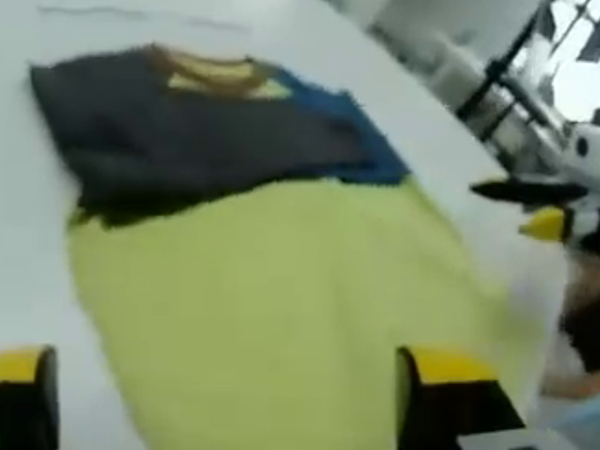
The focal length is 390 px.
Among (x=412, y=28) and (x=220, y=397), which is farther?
(x=412, y=28)

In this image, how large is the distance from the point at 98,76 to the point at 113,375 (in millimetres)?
221

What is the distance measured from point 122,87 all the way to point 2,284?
183 millimetres

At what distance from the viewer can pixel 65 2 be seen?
1.032 ft

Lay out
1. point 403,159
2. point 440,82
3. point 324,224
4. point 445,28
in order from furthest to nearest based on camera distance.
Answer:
1. point 445,28
2. point 440,82
3. point 403,159
4. point 324,224

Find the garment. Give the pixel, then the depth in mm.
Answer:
[264, 288], 227 mm

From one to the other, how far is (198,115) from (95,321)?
0.187 m

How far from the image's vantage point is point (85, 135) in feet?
0.722

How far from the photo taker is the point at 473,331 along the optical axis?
31.7 centimetres

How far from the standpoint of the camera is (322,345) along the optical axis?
22.3 centimetres

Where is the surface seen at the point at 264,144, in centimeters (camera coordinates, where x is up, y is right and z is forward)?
(6.4, -2.7, 30.9)

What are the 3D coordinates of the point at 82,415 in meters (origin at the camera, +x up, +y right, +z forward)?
(-0.083, -0.086, 0.132)

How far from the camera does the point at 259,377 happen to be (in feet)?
0.623

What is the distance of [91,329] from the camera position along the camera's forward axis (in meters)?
0.158

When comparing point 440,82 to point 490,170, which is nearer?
point 490,170

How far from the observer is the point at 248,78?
37.7cm

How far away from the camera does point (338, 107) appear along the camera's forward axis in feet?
1.447

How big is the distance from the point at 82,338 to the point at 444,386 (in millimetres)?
148
